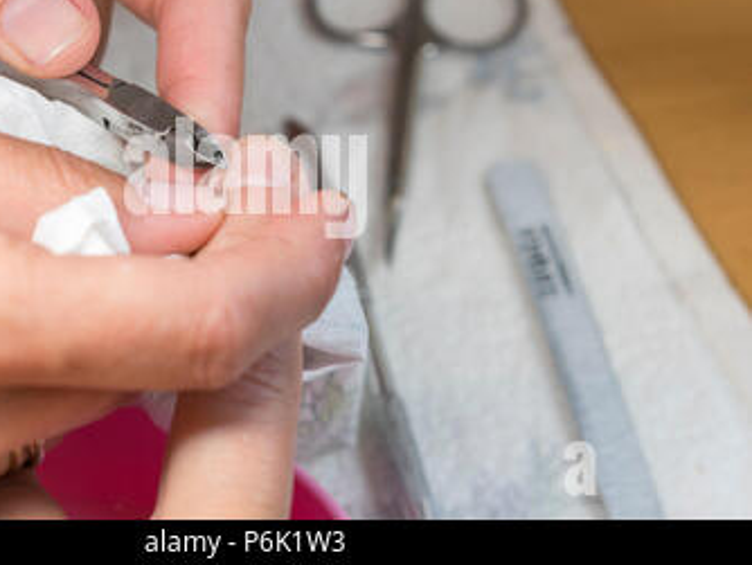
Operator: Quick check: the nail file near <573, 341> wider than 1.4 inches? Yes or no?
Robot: No
